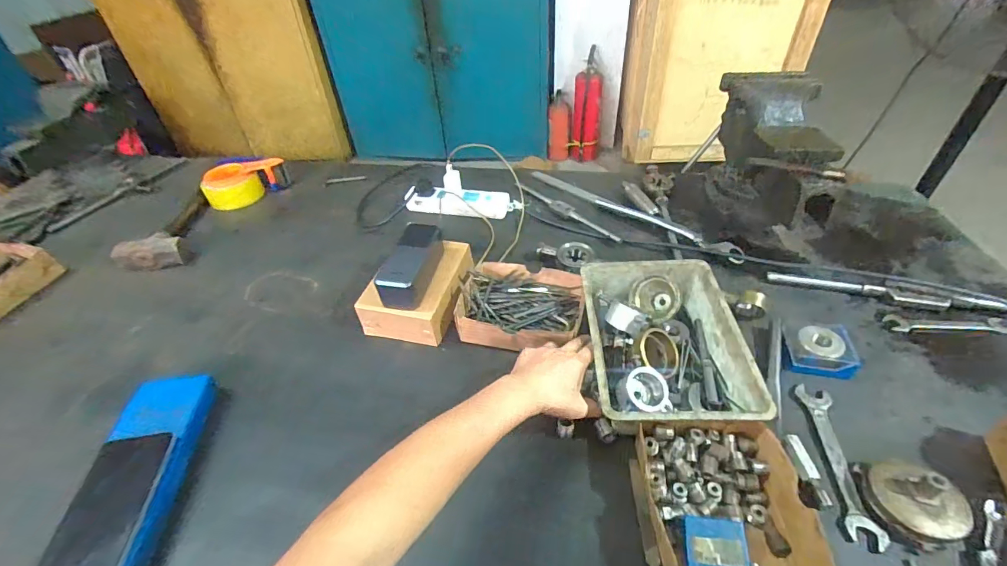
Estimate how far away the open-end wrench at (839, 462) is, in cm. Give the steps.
Edges: (801, 383), (872, 552)
Actual size parallel to the image plane: about 19.4 cm
Apparent size = sqrt((872 - 801)^2 + (552 - 383)^2) = 183 px
Focal length: about 440 px
Depth = focal length * actual size / apparent size = 440 * 19.4 / 183 = 46.6 cm
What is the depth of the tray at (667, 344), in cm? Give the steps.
Edges: (596, 400), (773, 401)
Actual size parallel to the image plane: about 22.2 cm
Apparent size = sqrt((773 - 596)^2 + (401 - 400)^2) = 177 px
Depth = focal length * actual size / apparent size = 440 * 22.2 / 177 = 55.2 cm
